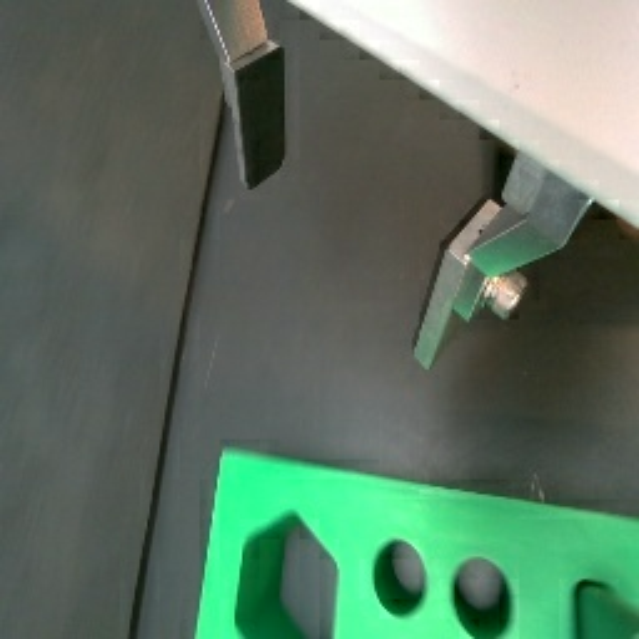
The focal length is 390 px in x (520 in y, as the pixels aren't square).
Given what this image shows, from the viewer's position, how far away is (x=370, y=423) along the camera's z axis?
0.753 feet

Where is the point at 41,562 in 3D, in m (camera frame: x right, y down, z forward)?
(-0.159, 0.106, 0.228)

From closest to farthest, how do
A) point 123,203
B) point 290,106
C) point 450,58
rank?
point 450,58 < point 123,203 < point 290,106

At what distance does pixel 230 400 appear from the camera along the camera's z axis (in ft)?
0.872

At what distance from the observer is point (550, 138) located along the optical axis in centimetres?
6.4

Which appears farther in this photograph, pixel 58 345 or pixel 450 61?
pixel 58 345

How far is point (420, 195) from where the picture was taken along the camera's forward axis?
252 mm

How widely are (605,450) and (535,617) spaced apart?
0.082m

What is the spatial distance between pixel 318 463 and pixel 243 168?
0.137m

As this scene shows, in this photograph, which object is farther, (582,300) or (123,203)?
(123,203)

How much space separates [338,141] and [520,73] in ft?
0.765

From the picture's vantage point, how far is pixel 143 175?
288 millimetres

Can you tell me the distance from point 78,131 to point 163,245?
0.081 meters

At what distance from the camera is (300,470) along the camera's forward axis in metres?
0.186

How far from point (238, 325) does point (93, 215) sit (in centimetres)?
11.4

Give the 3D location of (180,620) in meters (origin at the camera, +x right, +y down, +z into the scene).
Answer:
(-0.082, 0.139, 0.241)

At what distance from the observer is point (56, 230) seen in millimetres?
256

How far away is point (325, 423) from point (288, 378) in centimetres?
3.4

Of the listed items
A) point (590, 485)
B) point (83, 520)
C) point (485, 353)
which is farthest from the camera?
point (83, 520)

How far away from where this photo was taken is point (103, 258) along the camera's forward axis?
0.268 meters

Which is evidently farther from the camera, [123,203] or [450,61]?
[123,203]

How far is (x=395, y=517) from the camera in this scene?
0.545 feet

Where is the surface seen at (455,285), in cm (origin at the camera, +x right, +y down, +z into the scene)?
(4.0, -0.8, 10.9)
